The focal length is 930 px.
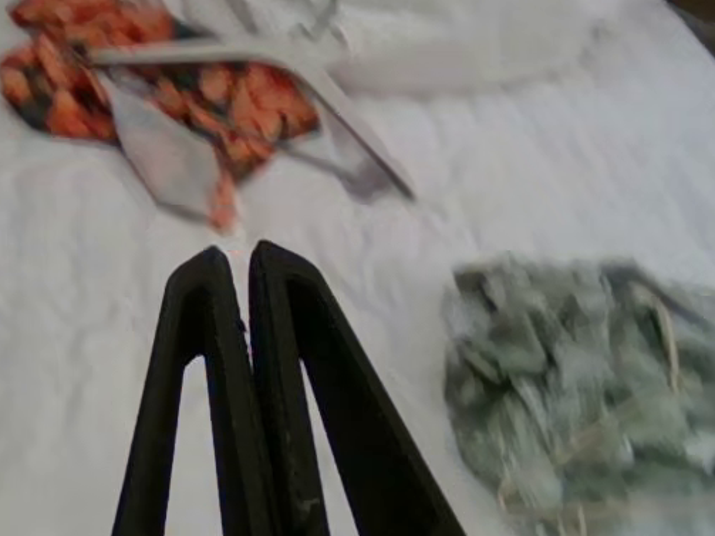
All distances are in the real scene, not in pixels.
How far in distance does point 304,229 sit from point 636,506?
0.43m

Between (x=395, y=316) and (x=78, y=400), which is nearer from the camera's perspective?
(x=78, y=400)

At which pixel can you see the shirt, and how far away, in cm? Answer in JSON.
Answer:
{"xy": [647, 428], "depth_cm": 82.4}

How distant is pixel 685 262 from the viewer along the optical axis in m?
1.07

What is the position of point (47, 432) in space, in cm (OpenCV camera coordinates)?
(-26.4, 14.1, 74.5)

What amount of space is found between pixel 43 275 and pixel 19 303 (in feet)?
0.15

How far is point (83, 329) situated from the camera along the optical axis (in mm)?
841

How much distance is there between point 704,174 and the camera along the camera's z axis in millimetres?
1205

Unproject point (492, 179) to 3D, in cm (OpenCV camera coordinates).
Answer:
(14.8, -10.1, 113.8)

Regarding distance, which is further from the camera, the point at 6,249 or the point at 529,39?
the point at 529,39

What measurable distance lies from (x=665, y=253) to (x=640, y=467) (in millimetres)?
327

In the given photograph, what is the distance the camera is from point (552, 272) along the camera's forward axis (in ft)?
2.90

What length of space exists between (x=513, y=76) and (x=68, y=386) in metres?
0.75

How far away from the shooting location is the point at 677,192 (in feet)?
3.82

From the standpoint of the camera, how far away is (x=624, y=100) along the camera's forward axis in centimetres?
131.4

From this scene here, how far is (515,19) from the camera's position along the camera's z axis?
121.9cm

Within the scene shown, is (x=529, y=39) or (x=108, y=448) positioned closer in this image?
(x=108, y=448)

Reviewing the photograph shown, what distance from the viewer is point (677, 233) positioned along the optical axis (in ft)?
3.63
